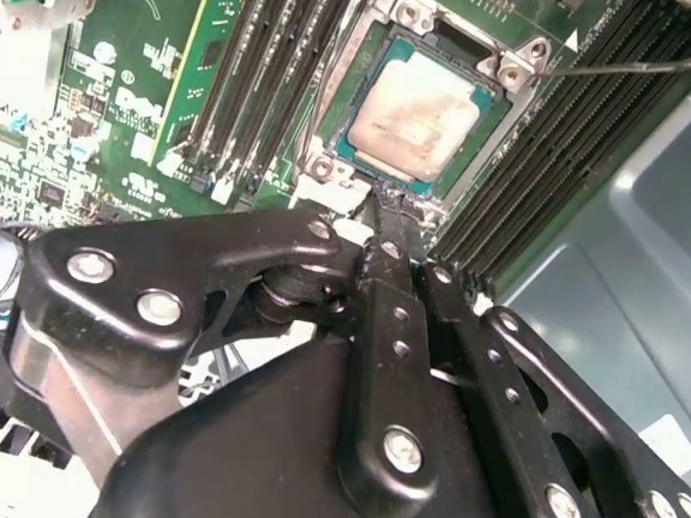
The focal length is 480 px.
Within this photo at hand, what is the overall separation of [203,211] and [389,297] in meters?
0.158

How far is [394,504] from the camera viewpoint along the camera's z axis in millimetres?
58

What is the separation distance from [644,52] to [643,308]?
3.83 inches

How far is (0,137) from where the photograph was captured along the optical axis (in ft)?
0.691

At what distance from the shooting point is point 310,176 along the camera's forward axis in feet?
0.676

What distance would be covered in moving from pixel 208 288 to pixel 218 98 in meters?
0.131

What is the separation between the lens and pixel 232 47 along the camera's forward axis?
0.588ft

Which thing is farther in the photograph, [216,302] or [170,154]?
[170,154]

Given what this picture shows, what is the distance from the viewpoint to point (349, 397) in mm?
72

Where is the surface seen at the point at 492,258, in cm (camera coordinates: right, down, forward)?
(7.2, 0.0, 23.2)

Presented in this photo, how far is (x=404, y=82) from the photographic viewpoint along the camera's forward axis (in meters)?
0.181

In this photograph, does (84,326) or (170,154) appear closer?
(84,326)

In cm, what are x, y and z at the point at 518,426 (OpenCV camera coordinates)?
(2.8, 2.7, 7.8)

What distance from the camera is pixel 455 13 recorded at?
0.560ft

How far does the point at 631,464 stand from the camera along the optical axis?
0.288 feet

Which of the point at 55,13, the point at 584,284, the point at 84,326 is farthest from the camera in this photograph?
the point at 584,284

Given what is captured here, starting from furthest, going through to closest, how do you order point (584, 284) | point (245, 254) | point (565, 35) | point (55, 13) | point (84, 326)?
point (584, 284)
point (565, 35)
point (55, 13)
point (245, 254)
point (84, 326)

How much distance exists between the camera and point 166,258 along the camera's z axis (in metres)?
0.079

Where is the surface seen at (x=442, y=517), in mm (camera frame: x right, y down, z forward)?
(13, 35, 64)

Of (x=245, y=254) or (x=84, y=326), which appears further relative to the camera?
(x=245, y=254)

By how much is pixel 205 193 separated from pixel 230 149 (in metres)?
0.029

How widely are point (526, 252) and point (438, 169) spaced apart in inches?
2.61

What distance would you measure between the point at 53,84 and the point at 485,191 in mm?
187
